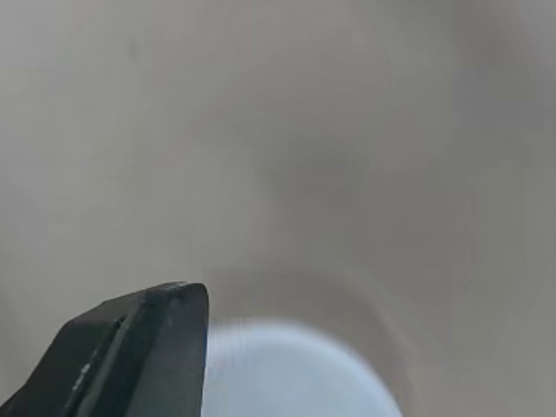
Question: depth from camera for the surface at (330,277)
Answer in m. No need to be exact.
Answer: 0.14 m, roughly.

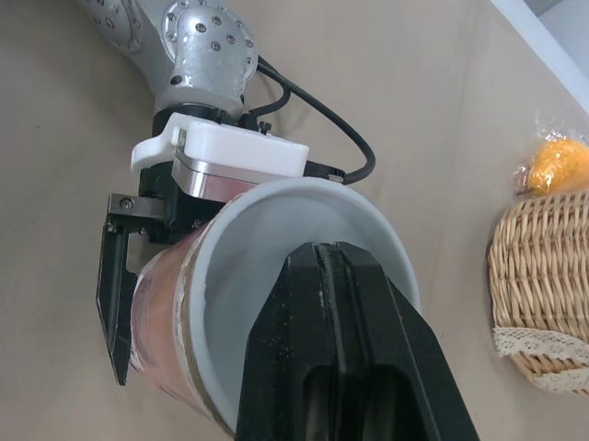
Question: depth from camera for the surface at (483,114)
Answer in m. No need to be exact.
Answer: 0.45 m, roughly.

